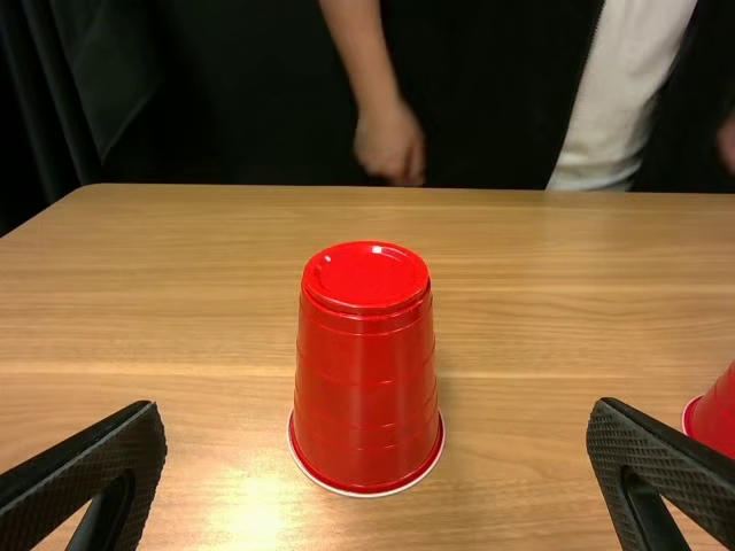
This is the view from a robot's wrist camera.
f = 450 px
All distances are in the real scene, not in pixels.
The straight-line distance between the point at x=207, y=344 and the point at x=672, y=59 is 635 mm.
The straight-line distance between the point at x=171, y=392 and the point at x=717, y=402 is 333 mm.
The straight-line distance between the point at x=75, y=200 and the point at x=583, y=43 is 666 mm.
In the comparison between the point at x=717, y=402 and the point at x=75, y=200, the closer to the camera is the point at x=717, y=402.
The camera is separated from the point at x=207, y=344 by 338 mm.
